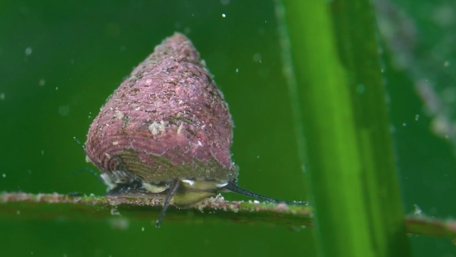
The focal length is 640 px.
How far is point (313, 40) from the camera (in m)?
0.04
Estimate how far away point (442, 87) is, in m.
0.06
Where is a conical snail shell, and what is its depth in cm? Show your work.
Pixel: (163, 122)
Edge pixels: (106, 181), (211, 76)
Span in the image = sqrt((211 - 106)^2 + (181 - 76)^2) = 148 px
Real span: about 1.3 cm
Depth = focal length * real span / span in the image = 640 * 1.3 / 148 = 5.6 cm
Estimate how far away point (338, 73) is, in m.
0.04
